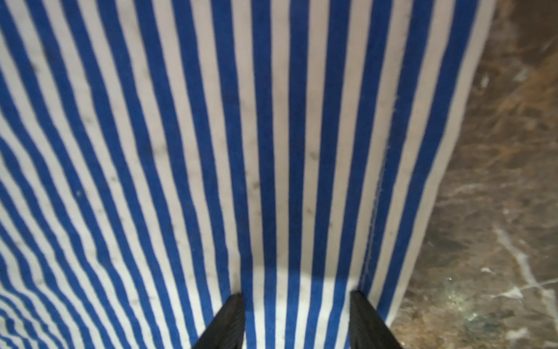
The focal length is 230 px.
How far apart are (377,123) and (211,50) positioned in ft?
0.163

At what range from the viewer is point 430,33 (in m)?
0.054

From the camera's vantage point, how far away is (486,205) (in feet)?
0.231

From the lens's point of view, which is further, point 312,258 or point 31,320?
point 31,320

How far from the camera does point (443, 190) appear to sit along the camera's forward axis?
0.230 feet

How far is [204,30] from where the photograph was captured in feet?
0.204

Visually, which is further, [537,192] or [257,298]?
[257,298]

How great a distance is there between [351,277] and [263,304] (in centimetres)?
4.0

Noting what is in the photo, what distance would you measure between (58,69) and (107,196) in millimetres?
39

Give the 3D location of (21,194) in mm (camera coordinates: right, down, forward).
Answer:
(-92, 7, 91)

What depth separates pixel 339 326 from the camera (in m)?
0.102

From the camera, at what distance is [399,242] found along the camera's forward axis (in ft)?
0.263

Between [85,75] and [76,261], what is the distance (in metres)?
0.073

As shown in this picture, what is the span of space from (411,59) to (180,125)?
67 mm

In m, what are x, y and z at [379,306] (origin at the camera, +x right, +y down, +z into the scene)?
(0.043, 0.052, 0.095)

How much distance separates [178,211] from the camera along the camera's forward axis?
86 mm

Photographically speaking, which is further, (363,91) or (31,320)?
(31,320)

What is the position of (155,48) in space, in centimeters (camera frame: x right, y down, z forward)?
(-3.3, -3.2, 6.6)

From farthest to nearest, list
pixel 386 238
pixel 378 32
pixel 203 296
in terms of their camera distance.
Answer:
pixel 203 296
pixel 386 238
pixel 378 32

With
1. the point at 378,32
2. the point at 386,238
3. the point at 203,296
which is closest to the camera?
the point at 378,32

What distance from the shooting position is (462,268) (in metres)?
0.082

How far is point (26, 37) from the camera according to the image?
0.068 m

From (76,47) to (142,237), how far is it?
61 mm
